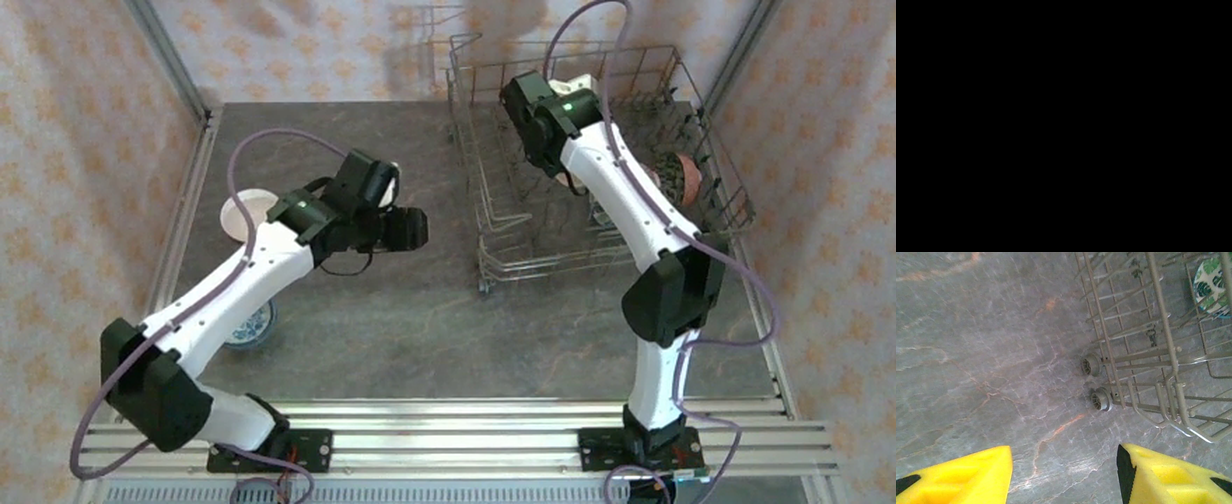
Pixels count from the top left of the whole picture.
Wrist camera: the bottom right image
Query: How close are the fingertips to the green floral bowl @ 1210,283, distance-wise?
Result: Something like 449 mm.
